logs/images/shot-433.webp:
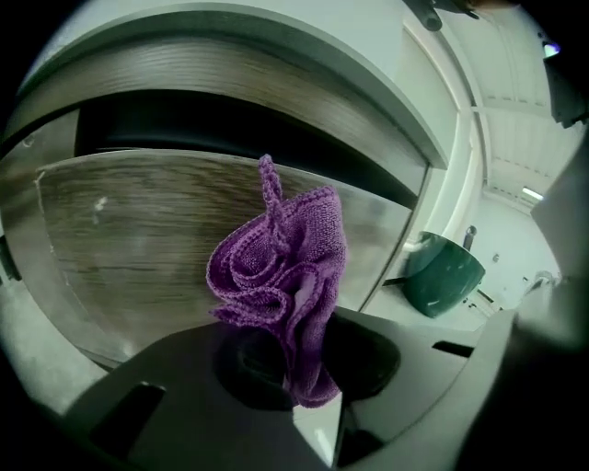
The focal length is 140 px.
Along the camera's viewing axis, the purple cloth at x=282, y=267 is 8.1 centimeters out.
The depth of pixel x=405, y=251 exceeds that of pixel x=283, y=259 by 110.1 centimeters.
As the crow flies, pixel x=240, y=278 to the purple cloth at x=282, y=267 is 2.8 centimeters.
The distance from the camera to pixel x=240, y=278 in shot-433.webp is 8.2 centimeters.
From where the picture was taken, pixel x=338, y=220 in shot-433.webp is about 7.8 centimeters away.
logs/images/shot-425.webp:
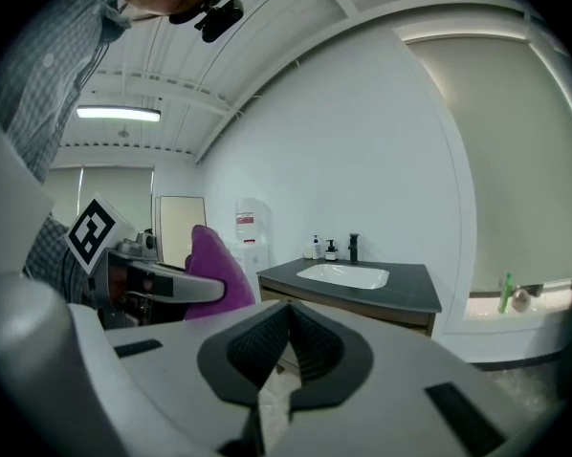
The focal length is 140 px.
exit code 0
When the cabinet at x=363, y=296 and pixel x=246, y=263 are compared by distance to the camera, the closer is the cabinet at x=363, y=296.
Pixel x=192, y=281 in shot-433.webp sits 8.9 centimeters from the camera.
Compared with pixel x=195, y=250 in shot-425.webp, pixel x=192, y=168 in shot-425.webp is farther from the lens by 283.9 centimeters.
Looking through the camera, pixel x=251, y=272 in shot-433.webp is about 8.6 centimeters away.
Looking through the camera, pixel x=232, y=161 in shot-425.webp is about 192.2 centimeters away.
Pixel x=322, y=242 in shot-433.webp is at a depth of 7.8 centimeters.
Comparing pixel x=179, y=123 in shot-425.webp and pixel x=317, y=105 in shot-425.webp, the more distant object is pixel x=179, y=123 in shot-425.webp.
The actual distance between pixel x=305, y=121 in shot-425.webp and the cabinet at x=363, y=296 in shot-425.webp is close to 133.8 centimeters.
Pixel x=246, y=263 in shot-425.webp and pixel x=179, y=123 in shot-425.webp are 278.4 centimeters apart.
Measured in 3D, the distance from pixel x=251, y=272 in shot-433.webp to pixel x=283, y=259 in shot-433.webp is 2.4 centimeters.
